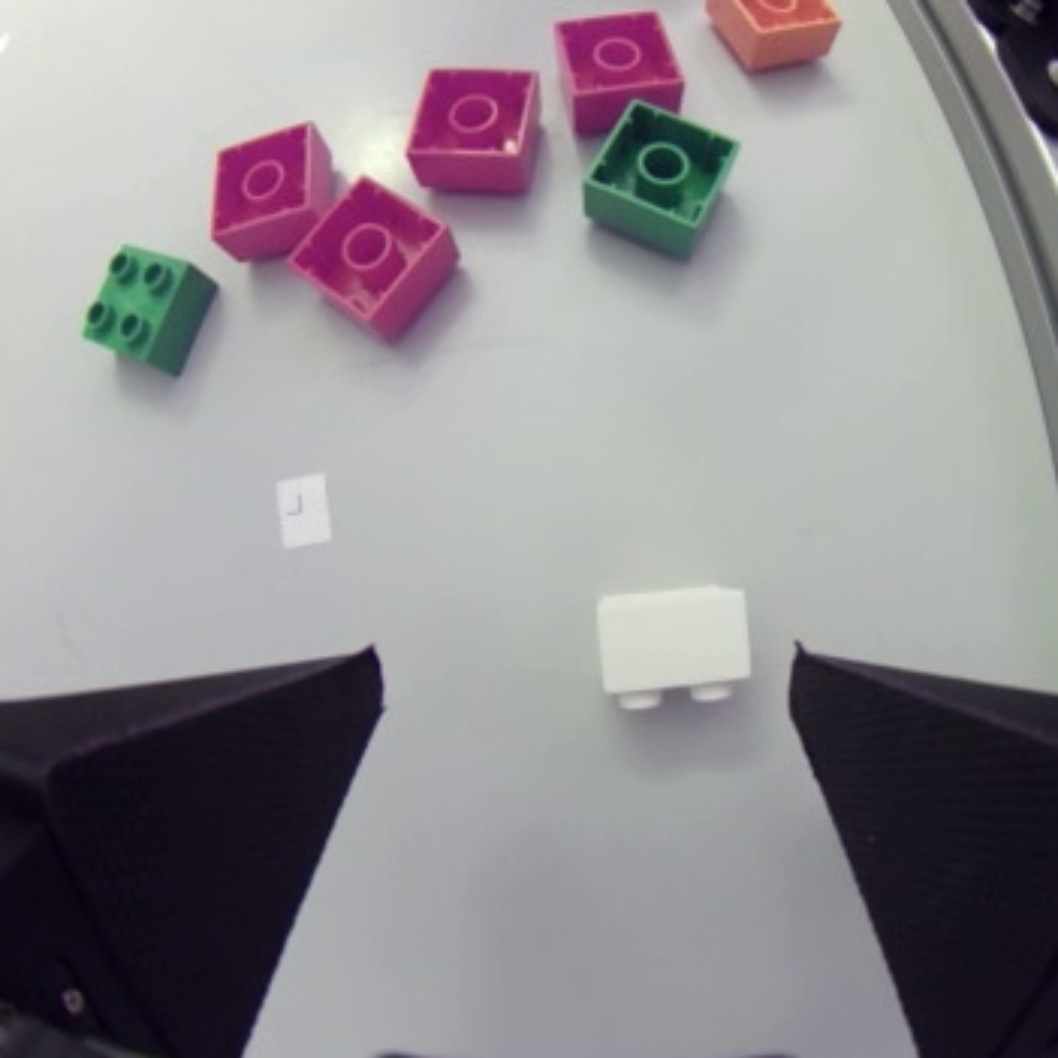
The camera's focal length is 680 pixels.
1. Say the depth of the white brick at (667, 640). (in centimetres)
14.1
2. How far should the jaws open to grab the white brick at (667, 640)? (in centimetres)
2.1
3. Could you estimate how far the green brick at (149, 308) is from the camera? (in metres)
0.162
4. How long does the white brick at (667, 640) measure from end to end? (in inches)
1.2
